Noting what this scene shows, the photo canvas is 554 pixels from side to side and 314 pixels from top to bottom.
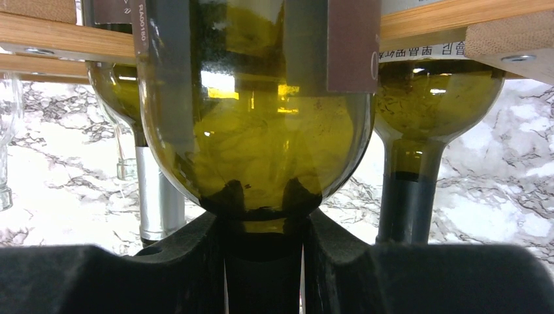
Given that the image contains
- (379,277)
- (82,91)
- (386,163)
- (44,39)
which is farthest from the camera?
(82,91)

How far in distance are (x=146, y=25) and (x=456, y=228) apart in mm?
357

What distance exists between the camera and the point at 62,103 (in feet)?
1.13

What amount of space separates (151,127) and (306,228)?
0.06 metres

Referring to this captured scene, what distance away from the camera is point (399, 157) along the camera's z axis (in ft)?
0.51

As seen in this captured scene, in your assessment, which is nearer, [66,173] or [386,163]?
[386,163]

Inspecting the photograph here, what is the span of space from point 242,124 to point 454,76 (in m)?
0.11

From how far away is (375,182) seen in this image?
31.7cm

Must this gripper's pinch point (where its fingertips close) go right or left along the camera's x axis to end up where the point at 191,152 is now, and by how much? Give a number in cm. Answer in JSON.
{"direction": "left", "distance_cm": 1.8}

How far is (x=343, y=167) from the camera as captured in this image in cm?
8.2

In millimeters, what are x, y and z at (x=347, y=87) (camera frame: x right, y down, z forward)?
(17, -18, 72)

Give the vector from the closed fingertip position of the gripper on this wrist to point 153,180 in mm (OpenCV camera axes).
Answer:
(-70, -6, 22)

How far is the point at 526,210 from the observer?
303mm

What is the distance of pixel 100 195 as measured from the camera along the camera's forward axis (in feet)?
1.18

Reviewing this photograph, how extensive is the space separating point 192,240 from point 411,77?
12.0cm

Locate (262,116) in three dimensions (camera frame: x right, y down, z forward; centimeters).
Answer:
(-0.4, -1.0, 6.9)

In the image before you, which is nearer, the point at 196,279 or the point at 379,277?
the point at 379,277

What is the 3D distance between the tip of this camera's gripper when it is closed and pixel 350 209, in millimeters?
201

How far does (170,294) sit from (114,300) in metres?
0.02

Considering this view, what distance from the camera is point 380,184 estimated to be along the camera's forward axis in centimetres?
31.7

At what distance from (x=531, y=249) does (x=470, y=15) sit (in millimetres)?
351

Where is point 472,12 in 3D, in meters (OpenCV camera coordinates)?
(0.054, -0.041, 0.079)

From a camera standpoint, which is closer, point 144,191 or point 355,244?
point 355,244

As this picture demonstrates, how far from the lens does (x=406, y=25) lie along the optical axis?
0.09 meters

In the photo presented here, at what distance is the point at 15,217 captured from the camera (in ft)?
1.25

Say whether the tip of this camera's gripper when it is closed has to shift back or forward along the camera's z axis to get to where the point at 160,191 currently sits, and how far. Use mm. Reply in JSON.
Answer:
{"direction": "forward", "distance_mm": 24}

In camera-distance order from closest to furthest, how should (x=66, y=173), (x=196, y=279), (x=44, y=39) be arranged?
(x=196, y=279), (x=44, y=39), (x=66, y=173)
